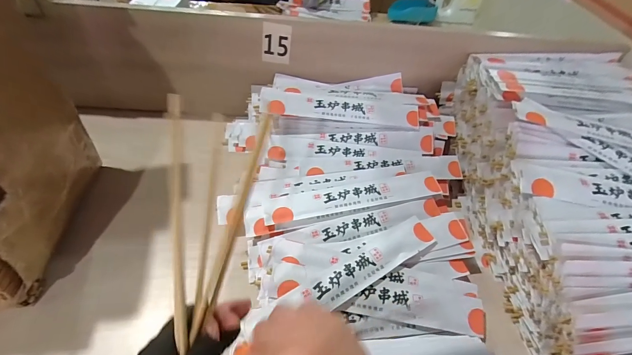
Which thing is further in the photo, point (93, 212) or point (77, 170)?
point (93, 212)

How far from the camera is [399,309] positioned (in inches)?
15.28

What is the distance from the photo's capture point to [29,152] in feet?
1.19

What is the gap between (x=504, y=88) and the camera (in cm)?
48.1

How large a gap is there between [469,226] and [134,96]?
0.69 metres

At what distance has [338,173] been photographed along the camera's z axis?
50.9 cm

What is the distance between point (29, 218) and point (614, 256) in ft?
2.23

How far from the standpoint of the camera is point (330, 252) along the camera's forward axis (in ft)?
1.36

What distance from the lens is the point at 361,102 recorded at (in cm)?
54.5

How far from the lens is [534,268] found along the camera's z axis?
0.39 meters

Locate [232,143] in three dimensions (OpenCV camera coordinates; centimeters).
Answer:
(-16.2, -6.6, 59.3)

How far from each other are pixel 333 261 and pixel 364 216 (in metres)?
0.09

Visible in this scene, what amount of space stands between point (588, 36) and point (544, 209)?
0.39 m

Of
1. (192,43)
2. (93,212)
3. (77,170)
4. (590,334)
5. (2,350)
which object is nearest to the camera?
(590,334)

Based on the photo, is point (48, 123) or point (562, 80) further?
point (562, 80)

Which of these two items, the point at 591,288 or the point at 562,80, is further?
the point at 562,80

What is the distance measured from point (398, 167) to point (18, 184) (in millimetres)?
502

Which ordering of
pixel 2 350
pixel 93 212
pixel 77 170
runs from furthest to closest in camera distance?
pixel 93 212 > pixel 77 170 > pixel 2 350

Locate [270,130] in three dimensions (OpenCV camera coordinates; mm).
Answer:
(-82, -86, 560)

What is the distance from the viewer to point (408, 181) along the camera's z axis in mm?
492

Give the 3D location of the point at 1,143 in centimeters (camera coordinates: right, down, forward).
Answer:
(-33.3, -3.6, 32.5)

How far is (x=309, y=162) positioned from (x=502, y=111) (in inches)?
12.23

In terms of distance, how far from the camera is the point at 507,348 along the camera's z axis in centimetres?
38.9
